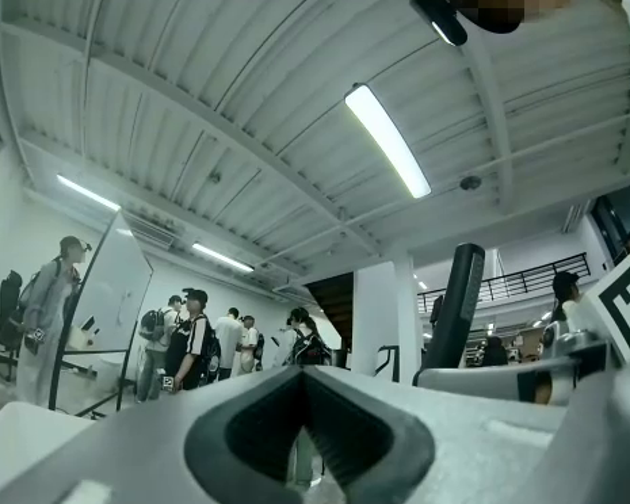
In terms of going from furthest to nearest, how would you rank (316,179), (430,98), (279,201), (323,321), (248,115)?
(323,321) > (279,201) > (316,179) > (248,115) > (430,98)

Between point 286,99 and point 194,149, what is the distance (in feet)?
3.591

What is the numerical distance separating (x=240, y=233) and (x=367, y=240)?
197.1 centimetres

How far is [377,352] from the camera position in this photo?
290.2 centimetres

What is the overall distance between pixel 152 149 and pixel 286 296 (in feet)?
12.196

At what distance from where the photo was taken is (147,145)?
1.705 m

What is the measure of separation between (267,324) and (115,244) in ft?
13.341

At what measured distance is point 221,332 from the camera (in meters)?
2.666

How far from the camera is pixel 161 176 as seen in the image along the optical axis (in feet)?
6.920

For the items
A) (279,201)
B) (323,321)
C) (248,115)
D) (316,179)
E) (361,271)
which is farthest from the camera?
(323,321)

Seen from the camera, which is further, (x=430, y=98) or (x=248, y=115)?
(x=248, y=115)

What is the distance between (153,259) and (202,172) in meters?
2.232

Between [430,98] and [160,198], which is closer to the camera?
[430,98]

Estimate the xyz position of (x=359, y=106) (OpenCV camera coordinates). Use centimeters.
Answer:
(29.8, -94.4, 117.2)

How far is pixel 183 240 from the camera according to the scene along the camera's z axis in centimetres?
312.9

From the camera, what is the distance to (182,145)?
5.774 feet

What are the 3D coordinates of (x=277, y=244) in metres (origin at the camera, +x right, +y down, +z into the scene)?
(-0.636, -0.128, 3.393)

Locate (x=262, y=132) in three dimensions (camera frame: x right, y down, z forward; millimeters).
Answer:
(-463, -1095, 1681)

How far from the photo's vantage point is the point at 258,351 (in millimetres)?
3167

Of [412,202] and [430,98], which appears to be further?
[412,202]

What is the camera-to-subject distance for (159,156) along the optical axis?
1.846m

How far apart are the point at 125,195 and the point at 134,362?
2708 mm

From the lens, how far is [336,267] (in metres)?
3.440
